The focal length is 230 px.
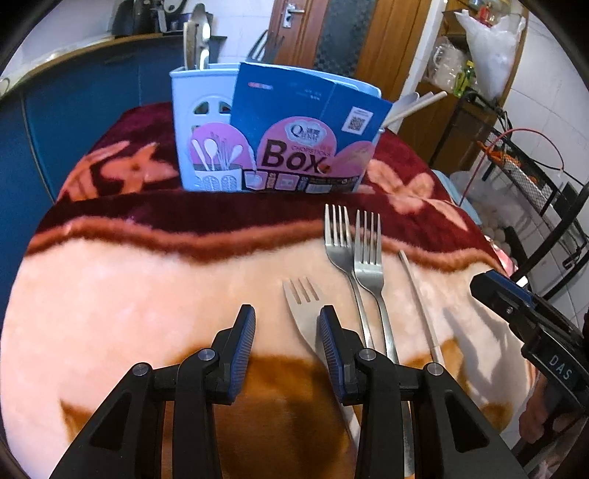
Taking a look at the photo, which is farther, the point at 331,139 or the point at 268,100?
the point at 331,139

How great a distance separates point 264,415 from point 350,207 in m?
0.19

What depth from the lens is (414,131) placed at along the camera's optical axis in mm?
954

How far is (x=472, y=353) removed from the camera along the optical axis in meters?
0.13

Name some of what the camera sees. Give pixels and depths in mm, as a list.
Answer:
- thin chopstick (420,301): 155 mm
- pale utensil holder (199,129): 145 mm

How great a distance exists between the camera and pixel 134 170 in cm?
20.5

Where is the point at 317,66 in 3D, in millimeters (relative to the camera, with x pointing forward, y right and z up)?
(1006, 165, 1093)

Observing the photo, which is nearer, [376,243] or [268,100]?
[268,100]

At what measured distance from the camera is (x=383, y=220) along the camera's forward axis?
0.21 m

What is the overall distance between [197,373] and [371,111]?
0.20 meters

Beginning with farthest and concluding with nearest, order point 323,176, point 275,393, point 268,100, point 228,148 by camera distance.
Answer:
point 323,176, point 228,148, point 268,100, point 275,393

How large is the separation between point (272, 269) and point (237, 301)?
0.03 metres

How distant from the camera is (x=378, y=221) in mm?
178

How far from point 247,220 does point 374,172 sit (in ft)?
0.68

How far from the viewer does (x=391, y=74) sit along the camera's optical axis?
0.96 m

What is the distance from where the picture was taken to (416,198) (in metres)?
0.25

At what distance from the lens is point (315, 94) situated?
129mm

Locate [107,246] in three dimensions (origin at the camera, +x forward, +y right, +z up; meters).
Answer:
(0.136, -0.142, 0.005)
